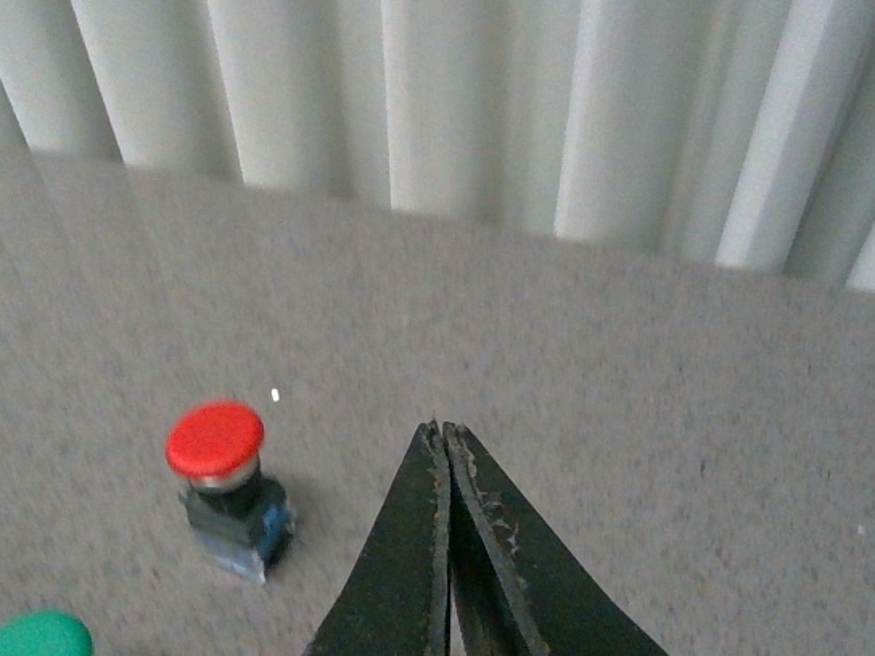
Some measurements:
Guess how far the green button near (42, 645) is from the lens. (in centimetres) Somewhere near 18.6 cm.
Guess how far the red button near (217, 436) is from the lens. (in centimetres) Somewhere near 24.7 cm.
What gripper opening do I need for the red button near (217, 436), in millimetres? I'd say 37 mm.
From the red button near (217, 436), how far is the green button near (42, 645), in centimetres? ~8.7 cm
